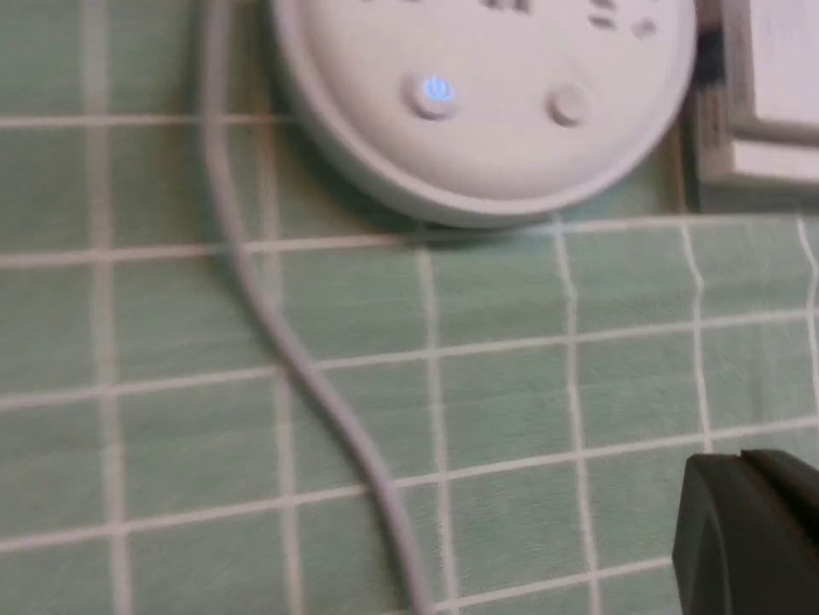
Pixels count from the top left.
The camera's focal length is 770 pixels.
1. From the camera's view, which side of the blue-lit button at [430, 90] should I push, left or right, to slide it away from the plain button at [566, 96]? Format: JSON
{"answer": "right"}
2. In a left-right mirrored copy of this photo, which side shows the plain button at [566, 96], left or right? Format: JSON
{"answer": "left"}
